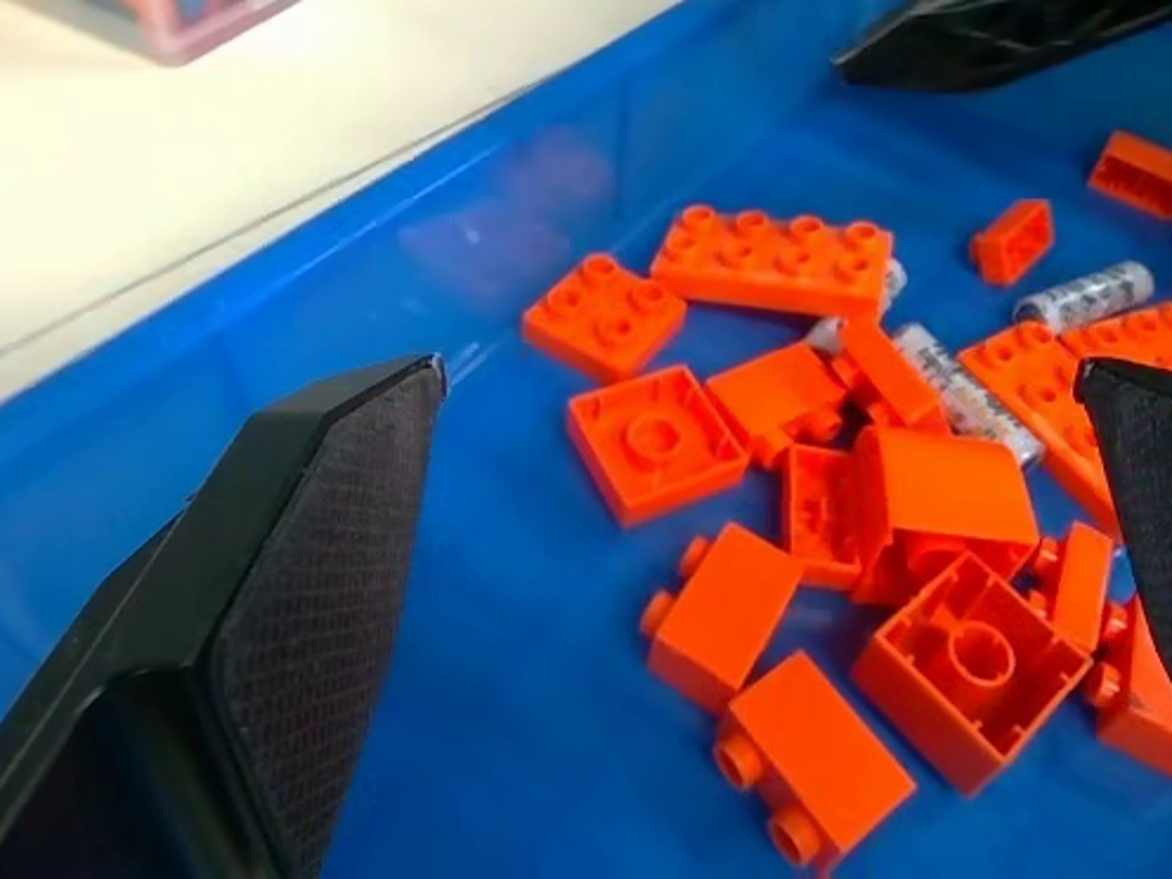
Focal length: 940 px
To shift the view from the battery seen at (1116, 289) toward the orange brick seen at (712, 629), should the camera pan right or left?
Left.
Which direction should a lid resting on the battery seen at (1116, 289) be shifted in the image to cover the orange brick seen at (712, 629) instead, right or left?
Left.
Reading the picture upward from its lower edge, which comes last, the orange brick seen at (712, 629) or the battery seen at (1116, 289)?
The battery.
